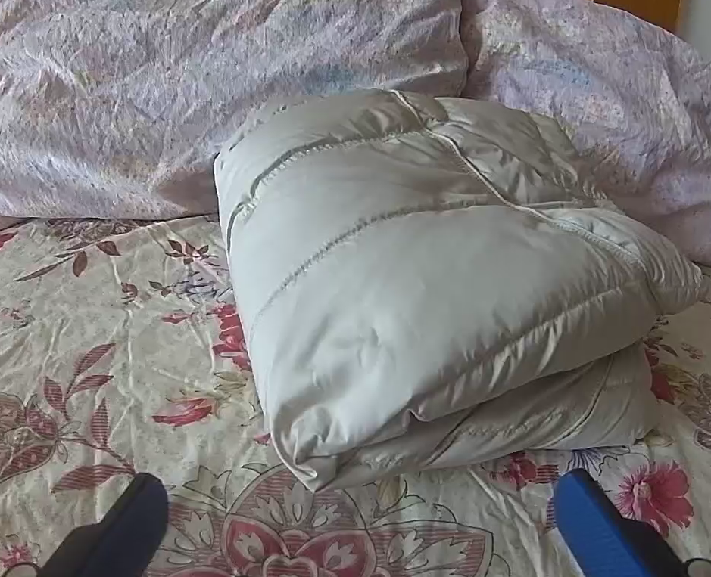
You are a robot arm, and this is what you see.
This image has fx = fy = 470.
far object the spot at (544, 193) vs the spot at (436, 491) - the spot at (544, 193)
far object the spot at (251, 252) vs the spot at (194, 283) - the spot at (194, 283)
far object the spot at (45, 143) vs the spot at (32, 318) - the spot at (45, 143)
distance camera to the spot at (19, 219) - 17.4 in
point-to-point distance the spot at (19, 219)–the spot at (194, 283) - 11.4 in
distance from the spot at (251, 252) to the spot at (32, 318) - 8.4 in
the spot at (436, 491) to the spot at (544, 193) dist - 8.5 in
